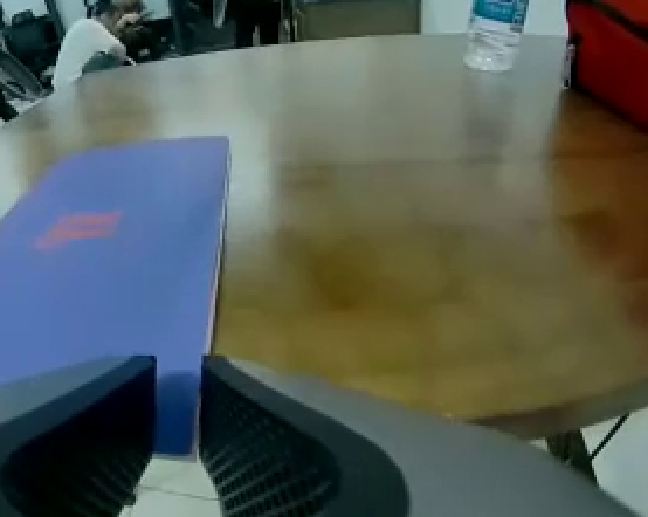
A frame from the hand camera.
pixel (319,218) further than 10 cm from cam Answer: Yes
pixel (218,71) further than 90 cm from cam Answer: No
pixel (389,328) further than 30 cm from cam Answer: No
pixel (443,331) further than 20 cm from cam Answer: No
pixel (494,352) further than 30 cm from cam Answer: No
pixel (499,263) further than 25 cm from cam Answer: No
How far off is pixel (363,183) from whoever took this picture? Measure in cm. Answer: 22
